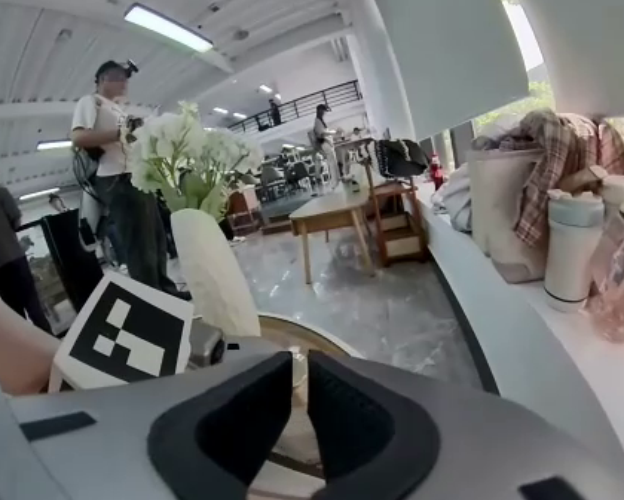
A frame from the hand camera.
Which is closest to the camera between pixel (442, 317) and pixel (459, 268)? pixel (459, 268)
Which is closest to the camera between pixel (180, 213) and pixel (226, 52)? pixel (180, 213)
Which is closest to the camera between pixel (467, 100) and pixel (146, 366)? pixel (146, 366)
